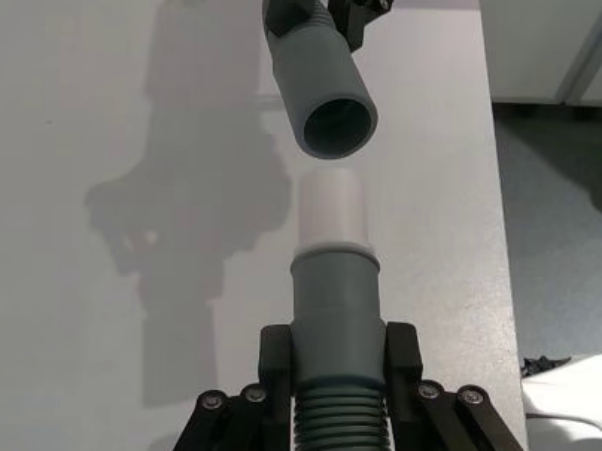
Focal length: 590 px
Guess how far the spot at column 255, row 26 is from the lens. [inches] Maybe 15.4 in.
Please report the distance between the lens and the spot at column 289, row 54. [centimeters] 21.0 cm, roughly.
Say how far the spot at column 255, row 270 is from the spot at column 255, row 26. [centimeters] Roughly 18.3 cm.
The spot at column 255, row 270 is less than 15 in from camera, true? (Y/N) Y.
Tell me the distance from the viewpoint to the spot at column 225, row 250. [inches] 11.5 in.
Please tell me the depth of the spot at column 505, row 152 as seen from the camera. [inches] Roughly 50.9 in from the viewpoint.
